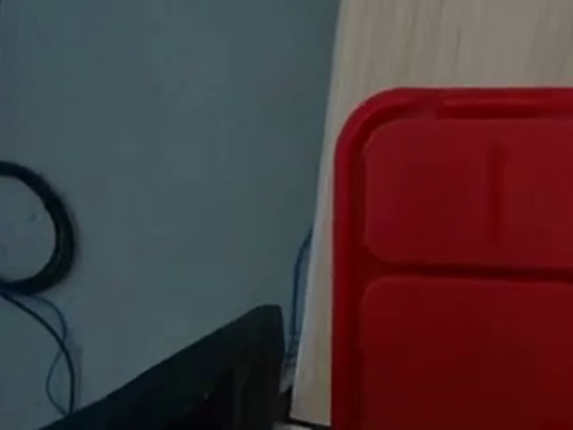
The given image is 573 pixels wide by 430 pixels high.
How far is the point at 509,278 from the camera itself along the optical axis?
0.257ft

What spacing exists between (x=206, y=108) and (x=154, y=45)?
16.5 cm

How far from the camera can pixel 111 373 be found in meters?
1.302

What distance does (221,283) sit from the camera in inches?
47.80

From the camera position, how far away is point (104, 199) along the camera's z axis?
1.282 metres

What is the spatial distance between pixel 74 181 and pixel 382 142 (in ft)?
4.257

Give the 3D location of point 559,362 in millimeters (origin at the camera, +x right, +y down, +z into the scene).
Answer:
(39, 21, 77)

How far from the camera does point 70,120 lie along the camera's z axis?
129.8cm

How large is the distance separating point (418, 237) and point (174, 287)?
1.197 metres

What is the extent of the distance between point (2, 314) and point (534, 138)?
146.0 centimetres

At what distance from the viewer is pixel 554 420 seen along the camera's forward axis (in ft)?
0.253

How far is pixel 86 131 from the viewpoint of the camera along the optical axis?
128.8 centimetres

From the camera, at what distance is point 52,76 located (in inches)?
51.43

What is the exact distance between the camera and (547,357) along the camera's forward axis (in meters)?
0.077

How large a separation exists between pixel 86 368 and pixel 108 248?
0.871ft

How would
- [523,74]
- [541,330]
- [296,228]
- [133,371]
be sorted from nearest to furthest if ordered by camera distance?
1. [541,330]
2. [523,74]
3. [296,228]
4. [133,371]

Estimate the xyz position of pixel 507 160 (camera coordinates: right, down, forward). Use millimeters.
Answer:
(31, -8, 78)

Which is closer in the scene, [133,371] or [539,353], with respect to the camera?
[539,353]

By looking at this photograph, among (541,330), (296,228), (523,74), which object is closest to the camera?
(541,330)

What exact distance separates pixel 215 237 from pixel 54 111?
0.430 metres

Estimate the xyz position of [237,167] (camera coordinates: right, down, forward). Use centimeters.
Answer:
(-9.1, -9.3, 119.1)

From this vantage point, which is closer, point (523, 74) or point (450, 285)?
point (450, 285)
